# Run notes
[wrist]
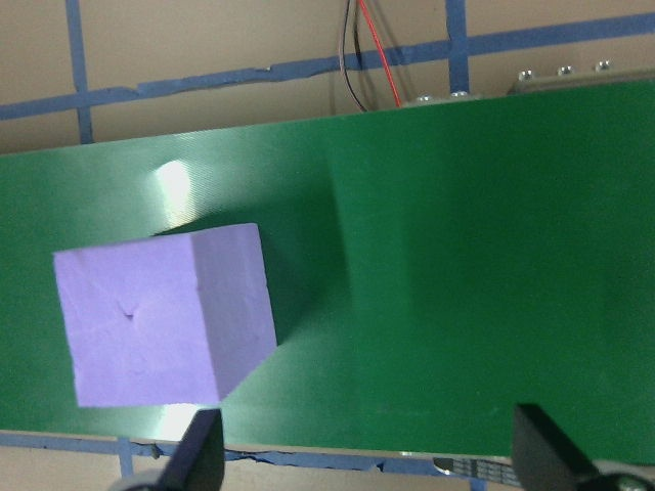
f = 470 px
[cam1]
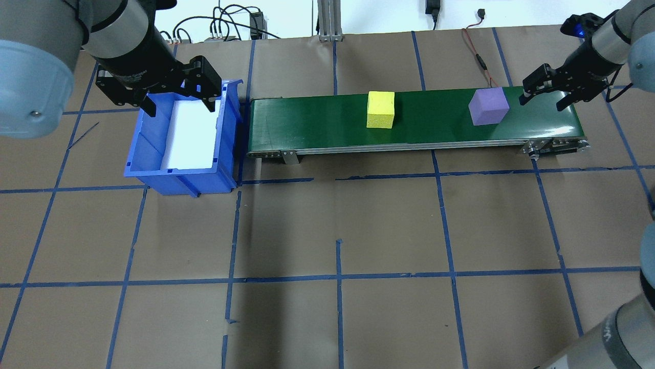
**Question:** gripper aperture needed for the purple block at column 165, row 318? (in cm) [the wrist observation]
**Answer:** 8.1

